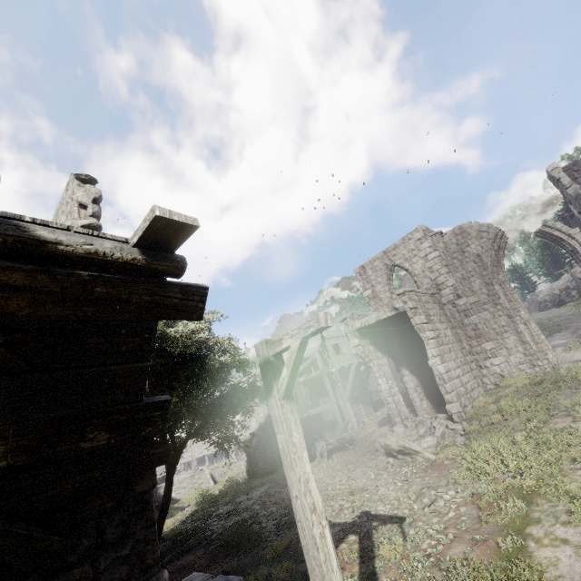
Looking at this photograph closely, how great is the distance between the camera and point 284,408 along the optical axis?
4156mm

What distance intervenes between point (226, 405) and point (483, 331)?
14702 mm

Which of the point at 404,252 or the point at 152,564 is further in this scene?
the point at 404,252

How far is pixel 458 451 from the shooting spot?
979 centimetres

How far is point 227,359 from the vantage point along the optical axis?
1362 cm

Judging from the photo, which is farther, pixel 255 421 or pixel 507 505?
pixel 255 421

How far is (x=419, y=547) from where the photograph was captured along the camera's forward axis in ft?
20.6

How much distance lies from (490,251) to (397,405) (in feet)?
34.0

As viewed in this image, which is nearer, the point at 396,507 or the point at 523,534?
the point at 523,534

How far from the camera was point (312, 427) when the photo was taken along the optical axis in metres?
26.4

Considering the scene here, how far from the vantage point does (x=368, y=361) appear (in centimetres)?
1595

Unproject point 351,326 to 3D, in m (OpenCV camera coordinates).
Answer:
(3.45, 2.02, 16.34)

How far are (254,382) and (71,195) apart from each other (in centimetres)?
1131

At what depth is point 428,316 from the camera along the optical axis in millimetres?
15836

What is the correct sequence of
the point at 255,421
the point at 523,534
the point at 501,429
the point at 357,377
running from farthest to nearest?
the point at 357,377, the point at 255,421, the point at 501,429, the point at 523,534

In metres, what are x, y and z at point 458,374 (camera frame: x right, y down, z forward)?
(8.49, 4.23, 14.65)

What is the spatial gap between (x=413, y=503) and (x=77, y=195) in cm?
1184

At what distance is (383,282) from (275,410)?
61.2ft

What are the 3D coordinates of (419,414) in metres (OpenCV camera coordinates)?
(7.54, 7.22, 16.94)

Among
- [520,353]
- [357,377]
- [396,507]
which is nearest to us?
[396,507]

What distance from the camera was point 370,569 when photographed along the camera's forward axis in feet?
20.3

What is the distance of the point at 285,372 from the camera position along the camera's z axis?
4129 millimetres

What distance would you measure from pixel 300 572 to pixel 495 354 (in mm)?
14747
